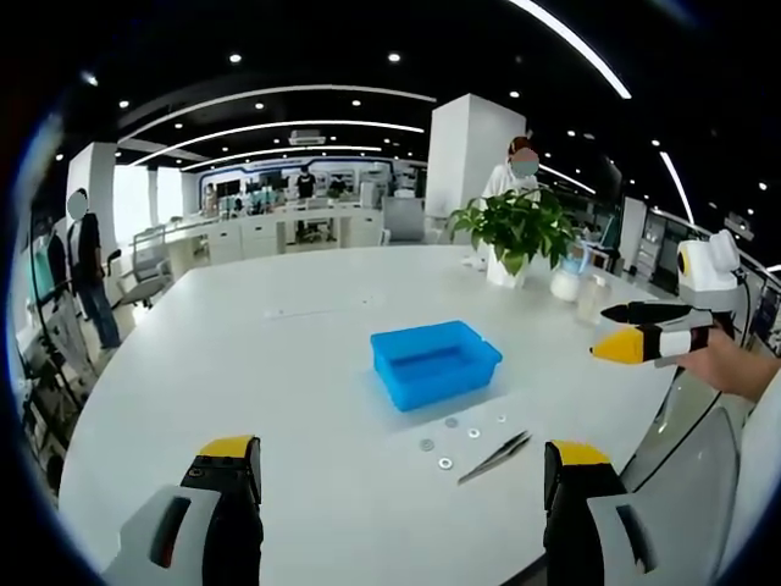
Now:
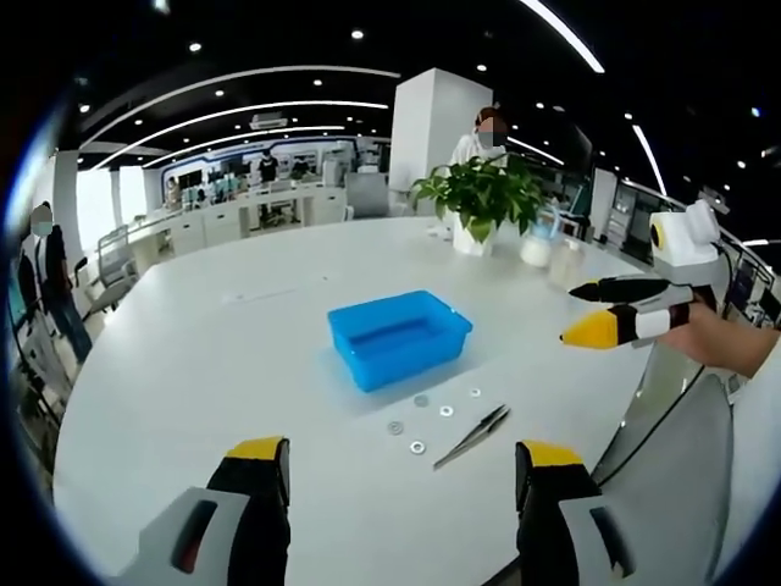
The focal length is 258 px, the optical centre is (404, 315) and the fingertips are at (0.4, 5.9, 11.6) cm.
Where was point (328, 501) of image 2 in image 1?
[358, 508]
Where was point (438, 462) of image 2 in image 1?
[463, 477]
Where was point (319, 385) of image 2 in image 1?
[357, 402]
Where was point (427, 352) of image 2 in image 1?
[459, 378]
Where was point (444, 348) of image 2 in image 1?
[475, 376]
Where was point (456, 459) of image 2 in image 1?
[479, 476]
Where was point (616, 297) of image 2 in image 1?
[644, 319]
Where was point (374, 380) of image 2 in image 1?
[410, 401]
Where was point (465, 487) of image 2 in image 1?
[485, 502]
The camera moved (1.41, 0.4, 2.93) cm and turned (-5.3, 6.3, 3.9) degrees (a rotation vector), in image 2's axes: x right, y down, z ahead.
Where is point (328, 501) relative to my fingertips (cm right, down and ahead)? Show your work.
Match in image 1: (358, 508)
Lens distortion: too large to triangulate
Estimated depth ~ 18.3 cm
Right of the camera ~ -6.9 cm
Down from the camera ~ 16.9 cm
From the fingertips = (right, down, depth) - fingertips = (-6.9, 16.9, 18.3) - (0.4, 5.9, 11.6) = (-7.3, 11.0, 6.7) cm
Between the fingers? no
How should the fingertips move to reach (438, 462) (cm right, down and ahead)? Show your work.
Match in image 1: (463, 477)
Lens distortion: too large to triangulate
Estimated depth ~ 22.8 cm
Right of the camera ~ 3.5 cm
Down from the camera ~ 14.7 cm
From the fingertips = (right, down, depth) - fingertips = (3.5, 14.7, 22.8) - (0.4, 5.9, 11.6) = (3.1, 8.8, 11.2) cm
Between the fingers? no
